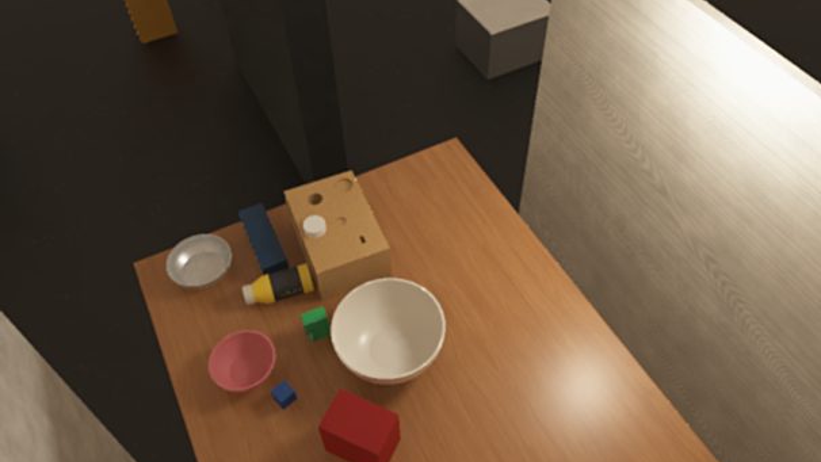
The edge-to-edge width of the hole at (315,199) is 2.5 centimeters.
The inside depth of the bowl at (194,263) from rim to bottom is 2.7 centimeters.
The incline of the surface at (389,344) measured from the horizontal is 0 degrees.
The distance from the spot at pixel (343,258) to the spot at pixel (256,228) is 18.3 centimeters.
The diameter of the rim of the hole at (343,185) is 3.2 centimeters.
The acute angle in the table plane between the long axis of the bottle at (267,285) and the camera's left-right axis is 19 degrees.
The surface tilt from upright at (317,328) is 1 degree.
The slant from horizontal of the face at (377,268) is 90 degrees.
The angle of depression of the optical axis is 52 degrees.
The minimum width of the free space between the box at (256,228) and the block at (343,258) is 3.1 centimeters.
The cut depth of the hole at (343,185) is 0.7 centimeters.
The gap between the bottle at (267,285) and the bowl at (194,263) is 4.0 centimeters.
